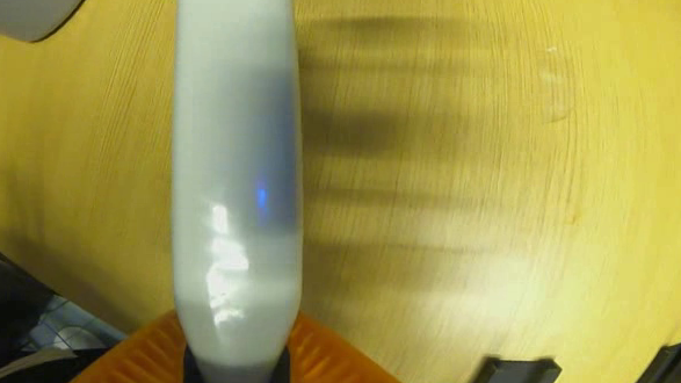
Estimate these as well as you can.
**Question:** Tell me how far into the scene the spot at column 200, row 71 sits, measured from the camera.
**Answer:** 87 millimeters

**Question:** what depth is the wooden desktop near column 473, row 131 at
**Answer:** 229 millimeters

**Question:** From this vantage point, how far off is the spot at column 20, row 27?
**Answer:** 261 millimeters

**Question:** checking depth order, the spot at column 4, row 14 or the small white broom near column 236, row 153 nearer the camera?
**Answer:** The small white broom near column 236, row 153

